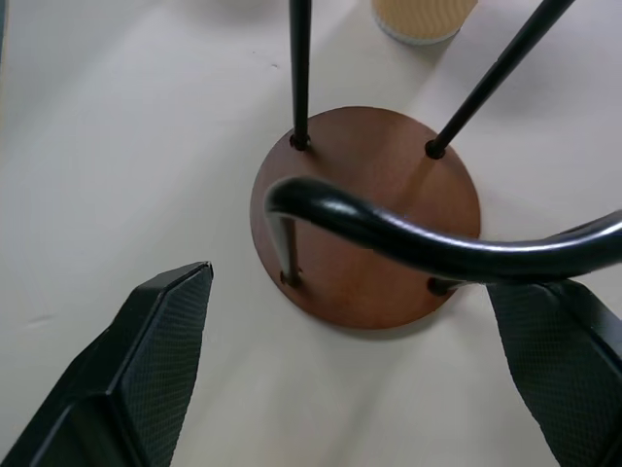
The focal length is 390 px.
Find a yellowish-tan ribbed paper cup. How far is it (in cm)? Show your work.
Position in the image: (425, 20)
Opposite edges: (376, 22), (464, 22)
Span in pixels = 464 - 376 = 88 px
Actual span ≈ 4.7 cm
Distance = focal length × actual span / span in pixels = 390 × 4.7 / 88 = 20.8 cm
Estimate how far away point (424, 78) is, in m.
0.21
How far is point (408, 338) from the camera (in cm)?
17.1
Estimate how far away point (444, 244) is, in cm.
6.4
